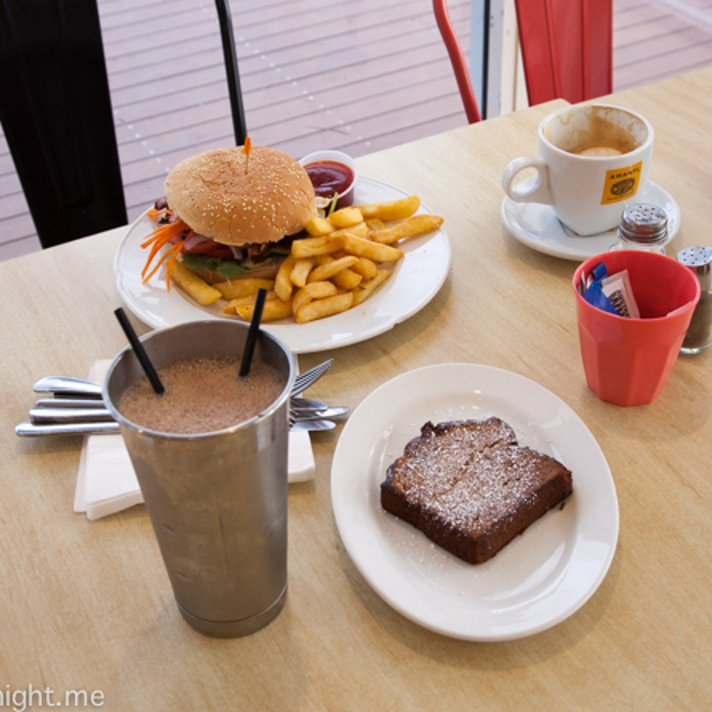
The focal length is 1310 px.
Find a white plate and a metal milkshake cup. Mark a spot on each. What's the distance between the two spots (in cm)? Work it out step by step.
White plate: at (293, 335), depth ≈ 95.3 cm
Metal milkshake cup: at (213, 487), depth ≈ 68.7 cm
Gap across the image ≈ 8.4 cm
Depth gap = 95.3 − 68.7 = 26.6 cm
Distance = √(gap across the image² + depth gap²) = √(8.4² + 26.6²) = 27.9 cm
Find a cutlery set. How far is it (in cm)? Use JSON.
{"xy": [95, 415], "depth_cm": 88.7}
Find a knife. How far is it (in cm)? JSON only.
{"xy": [114, 429], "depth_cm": 87.7}
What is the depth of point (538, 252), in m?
1.062
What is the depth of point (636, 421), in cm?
89.8
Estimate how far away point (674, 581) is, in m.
0.789
